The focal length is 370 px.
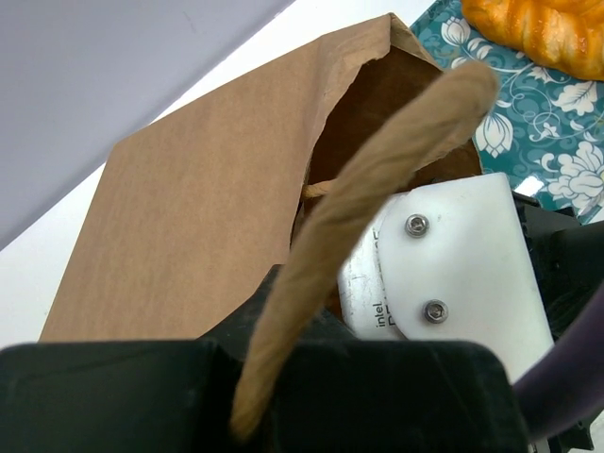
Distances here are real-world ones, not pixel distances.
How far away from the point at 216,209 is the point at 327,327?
0.386 ft

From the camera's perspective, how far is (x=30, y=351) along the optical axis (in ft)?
0.112

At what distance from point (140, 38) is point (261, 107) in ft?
1.070

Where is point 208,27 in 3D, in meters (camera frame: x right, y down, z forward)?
(-0.122, -0.257, 0.462)

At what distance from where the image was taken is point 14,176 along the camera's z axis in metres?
0.440

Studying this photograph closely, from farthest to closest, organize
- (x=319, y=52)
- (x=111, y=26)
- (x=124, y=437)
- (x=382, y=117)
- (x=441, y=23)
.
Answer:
(x=441, y=23)
(x=111, y=26)
(x=382, y=117)
(x=319, y=52)
(x=124, y=437)

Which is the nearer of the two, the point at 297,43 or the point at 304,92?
the point at 304,92

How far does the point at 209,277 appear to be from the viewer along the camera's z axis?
173mm

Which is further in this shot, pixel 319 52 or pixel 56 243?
pixel 56 243

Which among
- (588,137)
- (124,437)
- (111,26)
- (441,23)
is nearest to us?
(124,437)

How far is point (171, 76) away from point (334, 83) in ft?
1.371

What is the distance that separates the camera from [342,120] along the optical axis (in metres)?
0.194

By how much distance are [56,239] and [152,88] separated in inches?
9.12

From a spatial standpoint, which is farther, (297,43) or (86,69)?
(297,43)

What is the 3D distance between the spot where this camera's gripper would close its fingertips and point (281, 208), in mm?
27

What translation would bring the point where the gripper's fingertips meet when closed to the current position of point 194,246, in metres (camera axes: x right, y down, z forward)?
(-0.050, -0.009, 0.037)

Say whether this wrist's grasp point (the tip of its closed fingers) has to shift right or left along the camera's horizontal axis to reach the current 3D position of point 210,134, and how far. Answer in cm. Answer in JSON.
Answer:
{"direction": "left", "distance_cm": 4.7}

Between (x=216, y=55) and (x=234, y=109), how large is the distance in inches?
13.80

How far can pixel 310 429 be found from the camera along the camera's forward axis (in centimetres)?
3.0

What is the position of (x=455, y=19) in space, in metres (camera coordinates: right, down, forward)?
(0.173, -0.244, 0.420)

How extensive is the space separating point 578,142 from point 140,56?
47.7cm

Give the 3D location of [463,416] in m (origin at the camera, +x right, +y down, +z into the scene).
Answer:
(0.013, 0.016, 0.031)

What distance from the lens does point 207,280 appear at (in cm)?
17.3

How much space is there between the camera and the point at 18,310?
449 millimetres

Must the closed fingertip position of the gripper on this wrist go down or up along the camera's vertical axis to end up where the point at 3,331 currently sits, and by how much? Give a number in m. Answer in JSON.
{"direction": "down", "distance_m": 0.105}

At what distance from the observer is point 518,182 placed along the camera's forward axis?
34.5cm

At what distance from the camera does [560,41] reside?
348 mm
